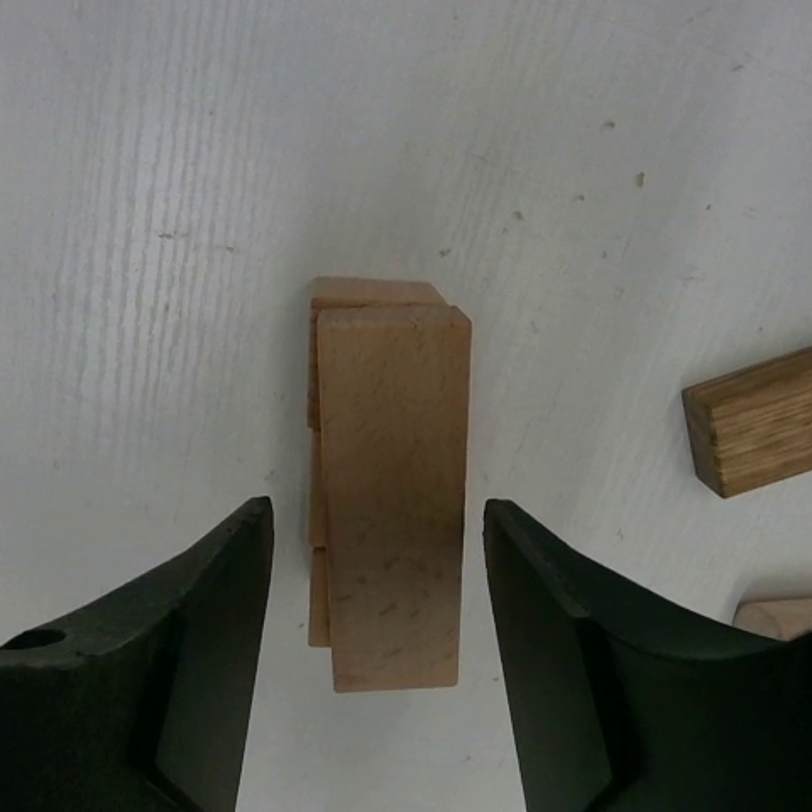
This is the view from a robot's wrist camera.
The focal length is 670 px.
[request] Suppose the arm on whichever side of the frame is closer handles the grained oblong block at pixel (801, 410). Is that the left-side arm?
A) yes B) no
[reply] B
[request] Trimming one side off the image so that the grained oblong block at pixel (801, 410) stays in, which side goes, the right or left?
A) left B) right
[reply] A
